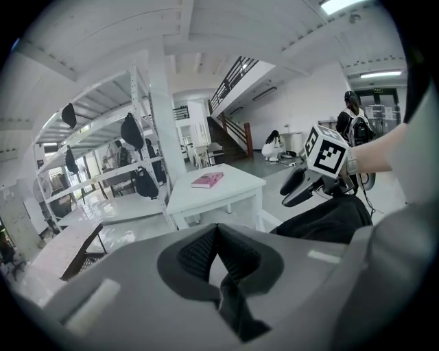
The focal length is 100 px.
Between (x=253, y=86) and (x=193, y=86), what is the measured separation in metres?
4.731

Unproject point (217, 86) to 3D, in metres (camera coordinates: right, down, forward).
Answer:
(-0.020, -5.705, 5.609)

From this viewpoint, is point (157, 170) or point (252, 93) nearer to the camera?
point (157, 170)

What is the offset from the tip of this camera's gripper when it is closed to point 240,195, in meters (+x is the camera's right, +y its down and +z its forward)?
(0.132, 0.078, 0.502)

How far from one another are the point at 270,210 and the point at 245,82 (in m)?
3.628

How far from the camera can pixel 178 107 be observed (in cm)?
632.6

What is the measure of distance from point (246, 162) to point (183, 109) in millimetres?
6050

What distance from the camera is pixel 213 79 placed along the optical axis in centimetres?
531.8

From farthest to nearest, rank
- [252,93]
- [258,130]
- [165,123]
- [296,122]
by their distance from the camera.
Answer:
[258,130] > [252,93] > [296,122] > [165,123]

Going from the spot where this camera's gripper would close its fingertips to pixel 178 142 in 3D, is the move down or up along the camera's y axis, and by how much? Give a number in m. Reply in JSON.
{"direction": "up", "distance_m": 0.429}

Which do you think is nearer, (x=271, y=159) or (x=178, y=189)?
(x=178, y=189)

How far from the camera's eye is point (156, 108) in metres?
0.992

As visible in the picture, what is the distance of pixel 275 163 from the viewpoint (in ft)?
8.166

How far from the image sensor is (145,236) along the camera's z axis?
1126 mm

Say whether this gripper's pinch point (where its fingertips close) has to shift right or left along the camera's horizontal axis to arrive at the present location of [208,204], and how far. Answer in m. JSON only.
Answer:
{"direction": "left", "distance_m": 0.060}

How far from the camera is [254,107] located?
393.9cm

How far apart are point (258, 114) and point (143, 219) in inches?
202.11

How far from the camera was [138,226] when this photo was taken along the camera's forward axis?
4.313 feet

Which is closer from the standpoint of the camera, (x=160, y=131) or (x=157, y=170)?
(x=160, y=131)

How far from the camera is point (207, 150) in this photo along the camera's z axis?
3071 millimetres

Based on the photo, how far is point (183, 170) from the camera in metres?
1.252

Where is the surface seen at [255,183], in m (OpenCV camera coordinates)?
(0.236, 0.061, 0.616)

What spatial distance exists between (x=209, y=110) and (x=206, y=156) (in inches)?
189.03

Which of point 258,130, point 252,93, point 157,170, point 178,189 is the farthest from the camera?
point 258,130

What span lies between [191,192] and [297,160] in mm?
2889

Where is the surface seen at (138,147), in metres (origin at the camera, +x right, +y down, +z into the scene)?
(-0.590, -0.193, 0.651)

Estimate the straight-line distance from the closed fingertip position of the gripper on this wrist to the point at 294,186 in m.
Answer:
0.244
